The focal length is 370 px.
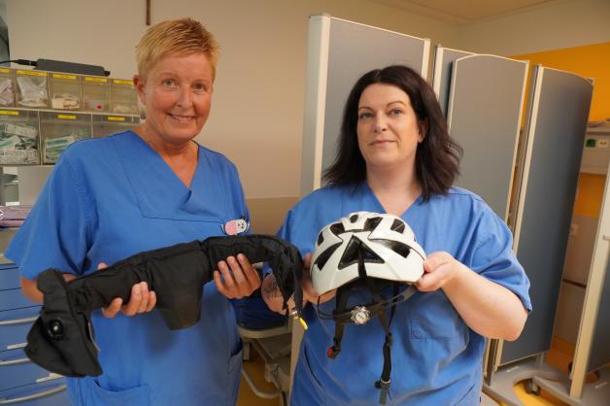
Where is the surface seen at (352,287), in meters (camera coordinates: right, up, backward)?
(0.12, -0.22, -0.94)

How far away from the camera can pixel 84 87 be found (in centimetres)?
213

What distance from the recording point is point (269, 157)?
327cm

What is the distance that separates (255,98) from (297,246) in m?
2.26

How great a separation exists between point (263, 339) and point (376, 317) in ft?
5.92

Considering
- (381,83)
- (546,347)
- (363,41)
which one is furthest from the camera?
(546,347)

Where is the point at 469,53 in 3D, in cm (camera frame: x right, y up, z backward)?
(82, 75, -184)

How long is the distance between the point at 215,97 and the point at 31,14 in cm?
122

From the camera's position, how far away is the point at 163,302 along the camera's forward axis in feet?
2.97

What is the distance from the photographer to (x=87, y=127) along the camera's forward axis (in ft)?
7.29

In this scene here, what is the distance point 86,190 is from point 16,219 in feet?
4.64

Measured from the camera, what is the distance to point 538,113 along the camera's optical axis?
2.21 metres

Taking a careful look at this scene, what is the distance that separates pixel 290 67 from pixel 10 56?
6.47 feet

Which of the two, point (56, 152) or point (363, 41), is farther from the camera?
point (56, 152)

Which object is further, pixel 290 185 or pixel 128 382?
pixel 290 185

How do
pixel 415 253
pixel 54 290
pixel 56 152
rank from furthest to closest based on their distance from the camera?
pixel 56 152, pixel 415 253, pixel 54 290

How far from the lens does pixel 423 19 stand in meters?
3.93

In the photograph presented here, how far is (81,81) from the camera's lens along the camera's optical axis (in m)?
2.10

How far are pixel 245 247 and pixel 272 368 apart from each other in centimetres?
169

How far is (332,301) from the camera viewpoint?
107cm

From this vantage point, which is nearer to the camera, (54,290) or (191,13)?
(54,290)

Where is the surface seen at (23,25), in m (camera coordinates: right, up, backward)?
(-1.71, 1.08, -2.25)

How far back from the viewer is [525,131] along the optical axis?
219 cm
